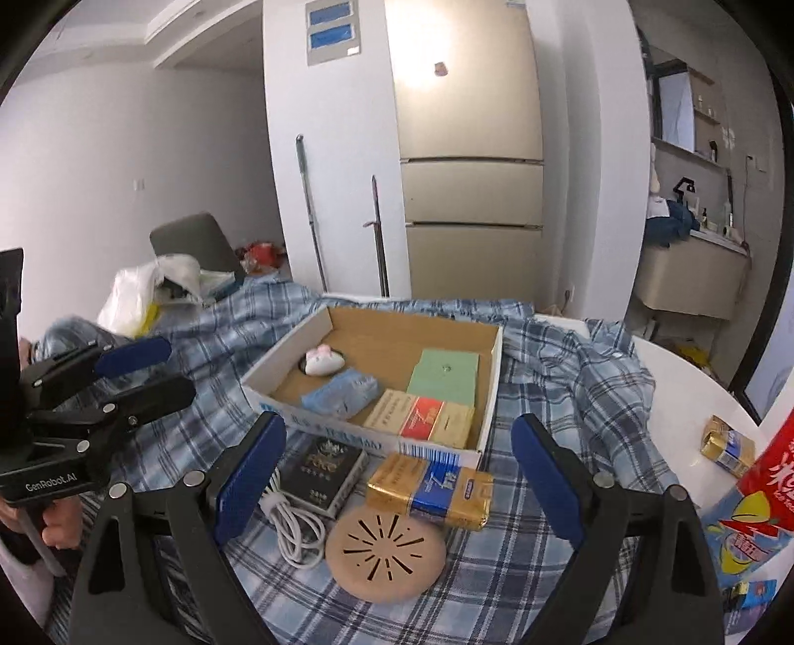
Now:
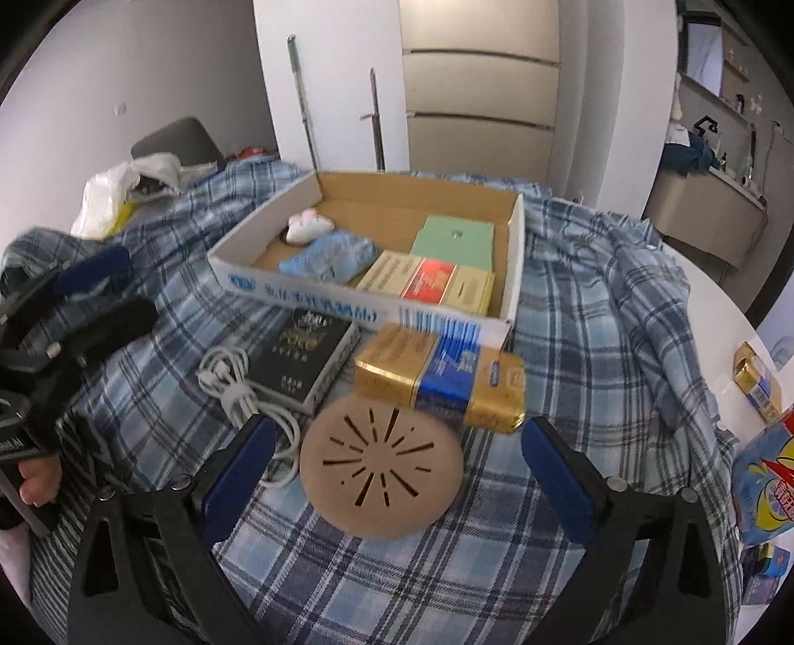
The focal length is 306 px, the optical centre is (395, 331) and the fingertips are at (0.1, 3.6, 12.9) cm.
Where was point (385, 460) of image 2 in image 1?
[388, 550]
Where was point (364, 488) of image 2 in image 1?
[373, 569]
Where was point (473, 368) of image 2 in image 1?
[453, 485]
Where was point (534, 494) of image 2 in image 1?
[502, 571]
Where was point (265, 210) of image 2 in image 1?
[286, 343]
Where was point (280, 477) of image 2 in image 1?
[308, 561]
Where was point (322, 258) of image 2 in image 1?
[337, 396]
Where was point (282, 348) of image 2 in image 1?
[309, 468]
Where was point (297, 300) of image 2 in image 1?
[318, 430]
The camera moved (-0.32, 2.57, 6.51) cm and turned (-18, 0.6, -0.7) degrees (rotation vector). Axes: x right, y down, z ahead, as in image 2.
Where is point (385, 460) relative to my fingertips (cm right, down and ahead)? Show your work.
In image 1: (388, 550)
Lens distortion: too large to triangulate
Depth ≈ 13.6 cm
Right of the camera ≈ -0.5 cm
Down from the camera ≈ 6.1 cm
From the fingertips = (right, down, depth) − fingertips = (-0.5, 6.1, 13.6) − (0.1, 3.6, 12.9) = (-0.6, 2.5, 0.7) cm
Between the fingers? no
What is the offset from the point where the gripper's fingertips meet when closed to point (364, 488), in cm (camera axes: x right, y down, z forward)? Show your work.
In image 1: (373, 569)
Lens distortion: too large to triangulate
Depth ≈ 12.7 cm
Right of the camera ≈ -1.5 cm
Down from the camera ≈ 7.3 cm
From the fingertips = (right, down, depth) − fingertips = (-1.5, 7.3, 12.7) − (0.1, 3.6, 12.9) = (-1.6, 3.7, -0.2) cm
Between the fingers? no
